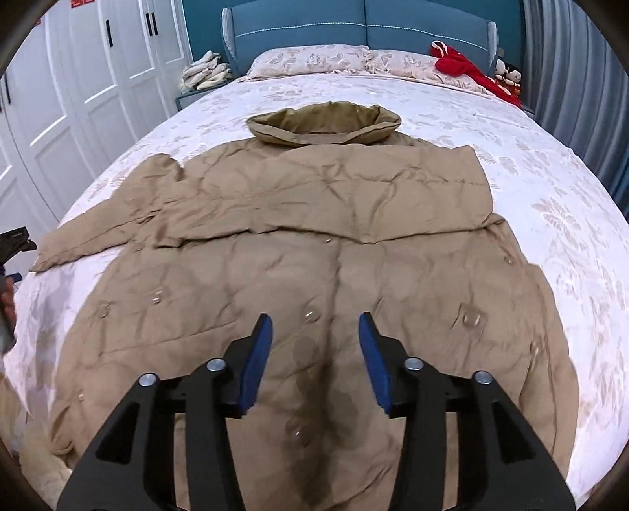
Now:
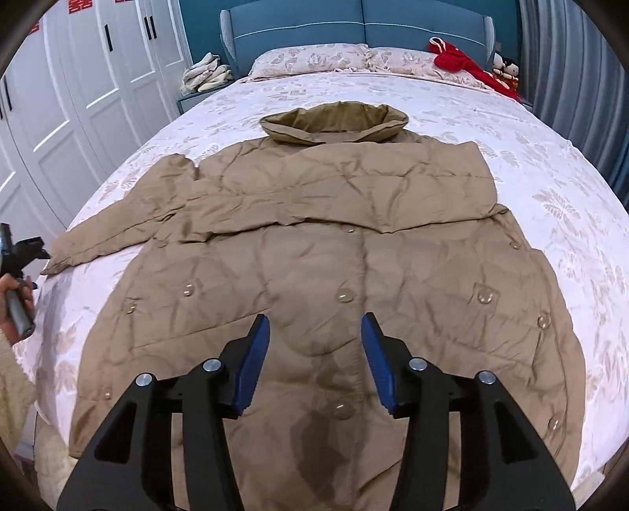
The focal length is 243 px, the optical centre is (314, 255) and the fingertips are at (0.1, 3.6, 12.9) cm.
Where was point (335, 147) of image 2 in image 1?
[320, 149]
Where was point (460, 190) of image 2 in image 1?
[452, 198]
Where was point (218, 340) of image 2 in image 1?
[180, 353]
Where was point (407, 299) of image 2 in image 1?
[381, 320]
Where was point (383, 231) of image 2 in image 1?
[364, 241]
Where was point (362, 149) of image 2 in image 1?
[348, 152]
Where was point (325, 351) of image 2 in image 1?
[285, 373]
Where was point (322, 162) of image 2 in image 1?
[305, 165]
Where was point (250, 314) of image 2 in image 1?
[215, 327]
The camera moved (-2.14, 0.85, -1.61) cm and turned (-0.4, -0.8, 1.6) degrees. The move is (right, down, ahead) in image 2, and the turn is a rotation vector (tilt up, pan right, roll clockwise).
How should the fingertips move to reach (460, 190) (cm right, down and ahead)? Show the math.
Same point in image 1: (452, 198)
Lens distortion: too large to triangulate
Depth by eye ≈ 25.4 cm
Right of the camera ≈ 18.1 cm
Down from the camera ≈ -8.1 cm
Offset = (right, down, depth) − fingertips = (18.1, -8.1, 25.4) − (0.1, 3.6, 12.9) = (18.0, -11.7, 12.5) cm
Would the fingertips close on that exact spot? no
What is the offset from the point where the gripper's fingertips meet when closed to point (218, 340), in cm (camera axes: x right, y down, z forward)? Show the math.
Same point in image 1: (180, 353)
Lens distortion: too large to triangulate
Depth by eye ≈ 16.0 cm
Right of the camera ≈ -7.0 cm
Down from the camera ≈ 6.3 cm
Offset = (right, down, depth) − fingertips = (-7.0, 6.3, 16.0) − (0.1, 3.6, 12.9) = (-7.1, 2.7, 3.1) cm
Would the fingertips close on that exact spot? no
